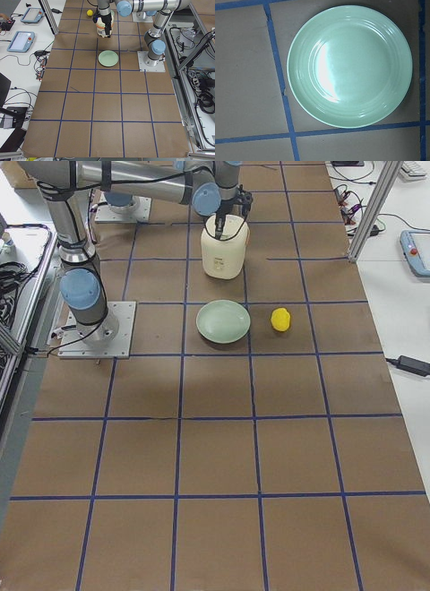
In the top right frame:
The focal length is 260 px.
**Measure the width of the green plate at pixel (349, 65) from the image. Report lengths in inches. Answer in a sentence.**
The breadth of the green plate at pixel (349, 65) is about 8.1 in.

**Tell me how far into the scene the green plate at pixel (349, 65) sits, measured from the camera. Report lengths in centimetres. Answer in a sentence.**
The camera sees the green plate at pixel (349, 65) at a depth of 43.8 cm.

